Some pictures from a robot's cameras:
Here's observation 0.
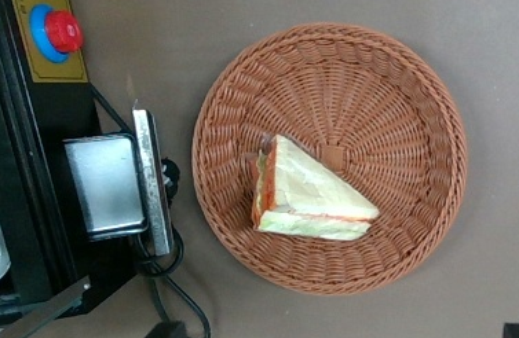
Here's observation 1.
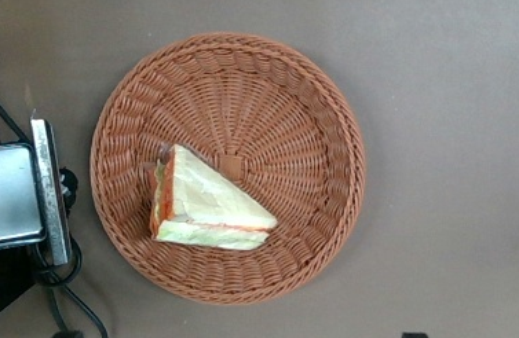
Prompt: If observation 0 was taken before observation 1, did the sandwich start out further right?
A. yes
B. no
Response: A

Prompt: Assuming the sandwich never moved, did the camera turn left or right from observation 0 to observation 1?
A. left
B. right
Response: B

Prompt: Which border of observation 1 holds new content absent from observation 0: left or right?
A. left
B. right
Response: B

